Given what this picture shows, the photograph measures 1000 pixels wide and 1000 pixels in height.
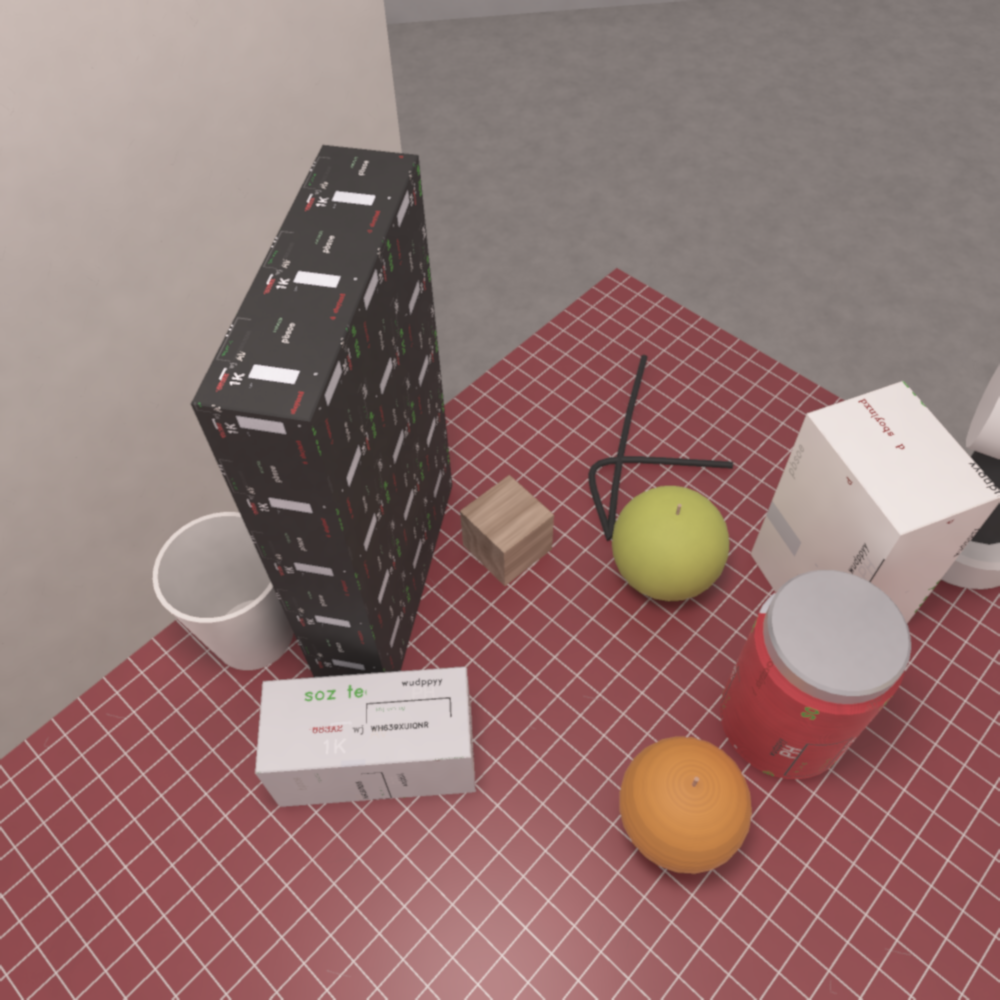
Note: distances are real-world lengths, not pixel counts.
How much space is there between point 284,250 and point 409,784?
331 mm

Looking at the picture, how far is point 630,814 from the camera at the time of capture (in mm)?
538

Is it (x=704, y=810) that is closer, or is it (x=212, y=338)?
(x=704, y=810)

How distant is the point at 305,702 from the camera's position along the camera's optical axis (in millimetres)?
563

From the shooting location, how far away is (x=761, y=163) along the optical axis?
97.97 inches

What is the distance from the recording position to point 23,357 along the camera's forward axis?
0.823 m

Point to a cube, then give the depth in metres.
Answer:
(507, 529), 0.656 metres

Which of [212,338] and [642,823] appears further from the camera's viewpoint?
[212,338]

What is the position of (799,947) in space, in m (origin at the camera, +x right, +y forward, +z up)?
(0.177, 0.543, -0.265)

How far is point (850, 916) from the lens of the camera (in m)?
0.552

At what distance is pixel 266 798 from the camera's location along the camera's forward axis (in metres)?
0.598

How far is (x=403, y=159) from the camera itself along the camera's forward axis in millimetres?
485

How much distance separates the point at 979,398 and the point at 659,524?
1685 mm

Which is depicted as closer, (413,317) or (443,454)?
(413,317)

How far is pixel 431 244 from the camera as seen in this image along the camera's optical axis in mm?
2323

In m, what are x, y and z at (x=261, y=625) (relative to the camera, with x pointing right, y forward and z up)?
(-0.155, 0.595, -0.082)

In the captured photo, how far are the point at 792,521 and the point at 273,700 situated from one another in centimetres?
35.9

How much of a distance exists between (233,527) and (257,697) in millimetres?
122
